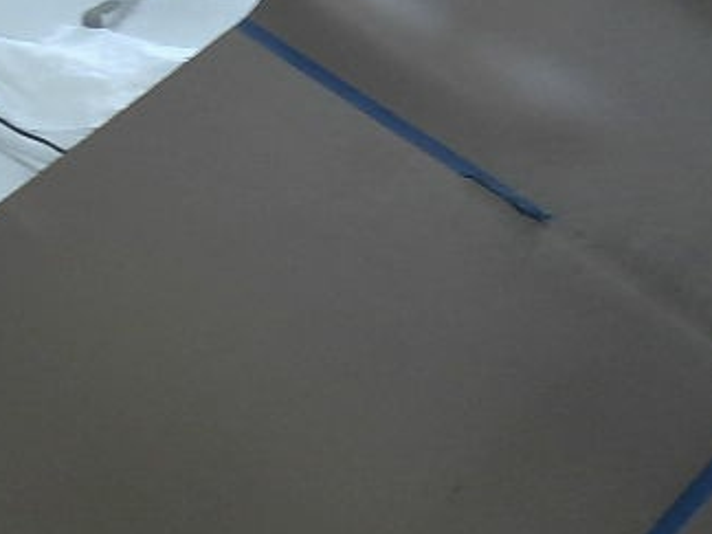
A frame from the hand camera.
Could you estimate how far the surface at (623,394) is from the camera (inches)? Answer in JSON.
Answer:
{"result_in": 18.8}
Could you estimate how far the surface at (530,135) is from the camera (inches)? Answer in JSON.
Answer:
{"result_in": 22.0}
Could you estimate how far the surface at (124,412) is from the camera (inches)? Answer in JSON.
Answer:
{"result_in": 18.6}
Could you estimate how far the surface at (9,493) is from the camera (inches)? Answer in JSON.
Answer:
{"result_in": 17.7}
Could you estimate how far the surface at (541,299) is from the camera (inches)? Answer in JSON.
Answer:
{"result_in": 19.8}
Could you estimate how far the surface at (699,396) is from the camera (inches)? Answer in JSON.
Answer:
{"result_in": 18.8}
